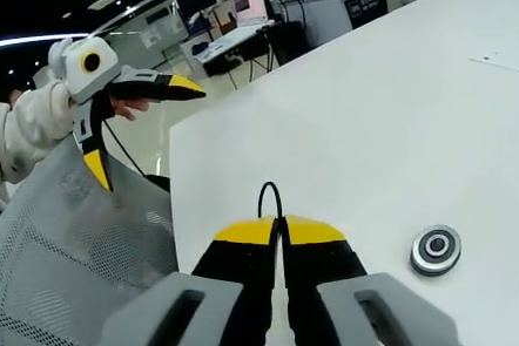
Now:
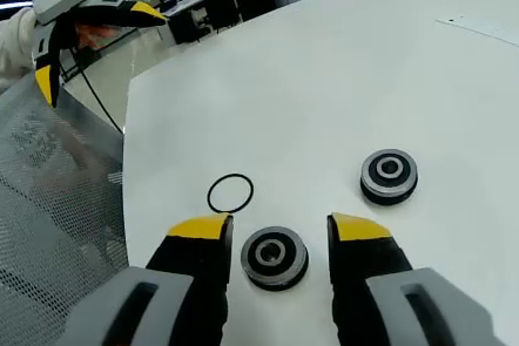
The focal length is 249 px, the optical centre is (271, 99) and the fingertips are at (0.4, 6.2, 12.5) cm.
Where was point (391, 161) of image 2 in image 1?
[438, 238]
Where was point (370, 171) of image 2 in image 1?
[420, 250]
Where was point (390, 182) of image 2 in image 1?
[438, 258]
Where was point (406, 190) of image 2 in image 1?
[451, 264]
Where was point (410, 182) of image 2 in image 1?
[454, 256]
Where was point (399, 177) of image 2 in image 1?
[446, 253]
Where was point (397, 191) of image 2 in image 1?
[444, 265]
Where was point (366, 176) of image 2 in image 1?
[416, 254]
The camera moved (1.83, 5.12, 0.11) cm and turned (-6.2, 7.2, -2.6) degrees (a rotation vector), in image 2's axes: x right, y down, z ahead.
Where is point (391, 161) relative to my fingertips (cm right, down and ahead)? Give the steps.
In image 1: (438, 238)
Lens distortion: too large to triangulate
Depth by eye ≈ 16.2 cm
Right of the camera ≈ 8.7 cm
Down from the camera ≈ 4.5 cm
Offset = (right, down, depth) − fingertips = (8.7, 4.5, 16.2) − (0.4, 6.2, 12.5) = (8.3, -1.7, 3.7) cm
Between the fingers? no
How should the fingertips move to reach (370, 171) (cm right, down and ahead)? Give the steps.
In image 1: (420, 250)
Lens distortion: too large to triangulate
Depth by eye ≈ 16.5 cm
Right of the camera ≈ 7.1 cm
Down from the camera ≈ 5.3 cm
Offset = (right, down, depth) − fingertips = (7.1, 5.3, 16.5) − (0.4, 6.2, 12.5) = (6.7, -0.9, 4.0) cm
Between the fingers? no
